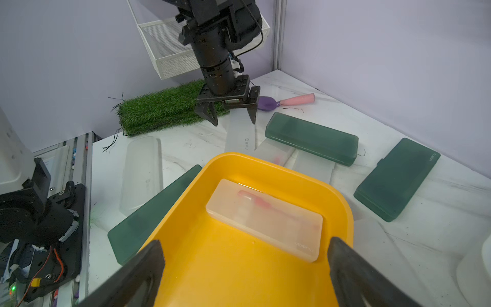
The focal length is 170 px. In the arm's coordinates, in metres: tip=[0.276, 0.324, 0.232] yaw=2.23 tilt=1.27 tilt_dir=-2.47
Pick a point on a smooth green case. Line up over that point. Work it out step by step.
Smooth green case: at (386, 191)
Where the gripper would land: (251, 305)
Gap right in the picture: about 0.249 m
Gap up in the picture: about 0.145 m
Picture right, in the arm's axes = (cos(yaw), sin(yaw)) = (cos(2.23), sin(2.23)) = (-0.612, 0.790)
Picture up, in the arm's axes = (-sin(yaw), cos(yaw)) = (-0.790, -0.612)
Move = gap right * picture right + gap up * picture up = 0.249 * (-0.612, 0.790) + 0.145 * (-0.790, -0.612) = (-0.267, 0.108) m
Goal = tip + move = (0.276, 0.324) + (-0.267, 0.108) = (0.009, 0.432) m
Length of the move = sqrt((-0.267)^2 + 0.108^2) = 0.288 m
Lined up already (within 0.02 m)? 0.288 >= 0.02, so no
